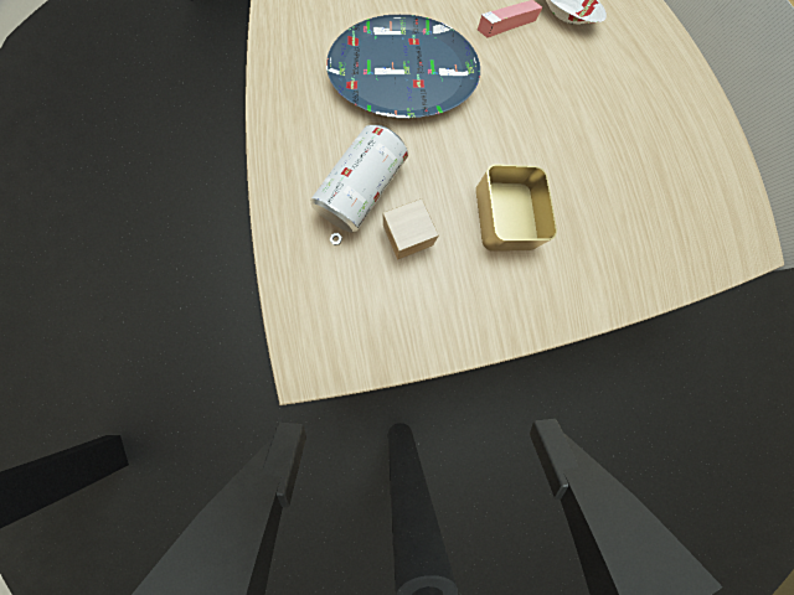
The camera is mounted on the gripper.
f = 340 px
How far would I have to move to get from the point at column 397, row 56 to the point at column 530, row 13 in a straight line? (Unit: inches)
10.8 inches
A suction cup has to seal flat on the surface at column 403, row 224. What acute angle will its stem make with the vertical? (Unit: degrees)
0°
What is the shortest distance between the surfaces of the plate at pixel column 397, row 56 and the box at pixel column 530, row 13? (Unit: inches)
2.2 inches
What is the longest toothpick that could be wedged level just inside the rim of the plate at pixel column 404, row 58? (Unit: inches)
8.9 inches
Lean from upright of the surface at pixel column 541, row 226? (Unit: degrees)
2°
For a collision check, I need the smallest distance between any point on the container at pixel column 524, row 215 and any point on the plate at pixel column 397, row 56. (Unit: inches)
4.3 inches
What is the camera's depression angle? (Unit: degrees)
84°
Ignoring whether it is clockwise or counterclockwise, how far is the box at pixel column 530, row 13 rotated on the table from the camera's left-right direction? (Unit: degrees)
37°
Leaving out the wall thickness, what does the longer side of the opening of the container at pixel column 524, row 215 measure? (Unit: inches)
3.6 inches
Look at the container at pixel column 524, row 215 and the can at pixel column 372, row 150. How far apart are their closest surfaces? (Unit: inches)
3.7 inches
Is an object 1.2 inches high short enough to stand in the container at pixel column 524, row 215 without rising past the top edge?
yes
